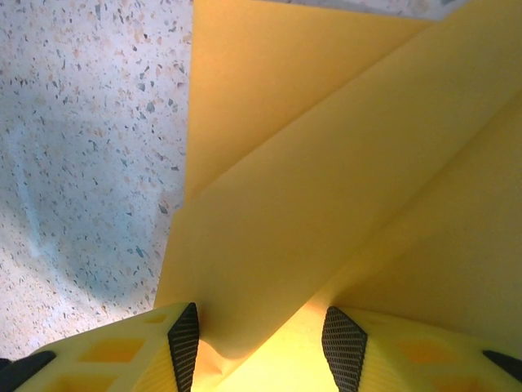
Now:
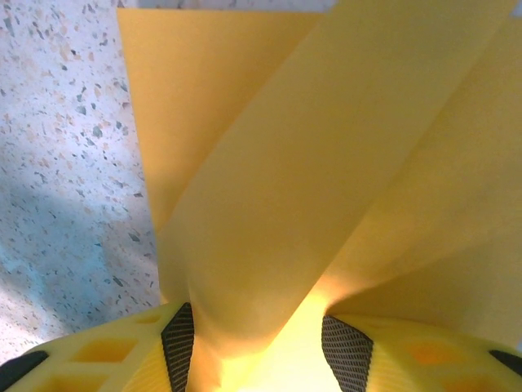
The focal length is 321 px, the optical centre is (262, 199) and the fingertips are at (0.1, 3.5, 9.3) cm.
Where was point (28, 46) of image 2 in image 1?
[109, 29]
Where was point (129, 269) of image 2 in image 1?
[152, 240]
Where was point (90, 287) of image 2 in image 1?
[113, 255]
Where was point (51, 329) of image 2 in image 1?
[69, 295]
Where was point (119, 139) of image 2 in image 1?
[168, 115]
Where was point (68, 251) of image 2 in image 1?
[101, 217]
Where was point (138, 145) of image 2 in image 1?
[183, 122]
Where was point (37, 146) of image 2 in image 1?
[96, 116]
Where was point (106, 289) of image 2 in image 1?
[127, 259]
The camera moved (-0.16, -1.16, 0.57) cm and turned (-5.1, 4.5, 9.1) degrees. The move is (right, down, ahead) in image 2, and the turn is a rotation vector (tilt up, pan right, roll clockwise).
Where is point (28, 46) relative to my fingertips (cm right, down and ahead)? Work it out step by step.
In image 1: (109, 29)
Lens distortion: small
Without the rotation = (109, 29) rotated by (5.1, -4.5, -9.1) degrees = (37, 13)
Parallax in y = 13 − 46 = -33 px
Pixels from centre = 13 − 199 = -186 px
Depth = (focal length × move down − pixels from centre × move ahead) / parallax = (321 × (-1.16) − (-186) × 0.57) / (-33) = (-372.36 − (-106.02)) / (-33) = -266.34 / (-33) = 8.1 cm
Right of the camera = (x − centre x) × depth / focal length = (28 − 262) × 8.1 / 321 = -5.9 cm
Down from the camera = (y − centre y) × depth / focal length = (46 − 199) × 8.1 / 321 = -3.9 cm
From the fingertips = (right, down, depth) − fingertips = (-5.9, -3.9, 8.1) − (0.1, 3.5, 9.3) = (-6.0, -7.4, -1.2) cm
If I closed now, would that point be between the fingertips? no
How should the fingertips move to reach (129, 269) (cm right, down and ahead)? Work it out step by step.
In image 1: (152, 240)
Lens distortion: small
Without the rotation = (152, 240) rotated by (5.1, -4.5, -9.1) degrees = (130, 231)
Parallax in y = 231 − 269 = -38 px
Pixels from centre = 231 − 199 = 32 px
Depth = (focal length × move down − pixels from centre × move ahead) / parallax = (321 × (-1.16) − 32 × 0.57) / (-38) = (-372.36 − 18.24) / (-38) = -390.6 / (-38) = 10.3 cm
Right of the camera = (x − centre x) × depth / focal length = (129 − 262) × 10.3 / 321 = -4.3 cm
Down from the camera = (y − centre y) × depth / focal length = (269 − 199) × 10.3 / 321 = 2.2 cm
From the fingertips = (right, down, depth) − fingertips = (-4.3, 2.2, 10.3) − (0.1, 3.5, 9.3) = (-4.4, -1.3, 1.0) cm
If I closed now, would that point be between the fingertips? maybe
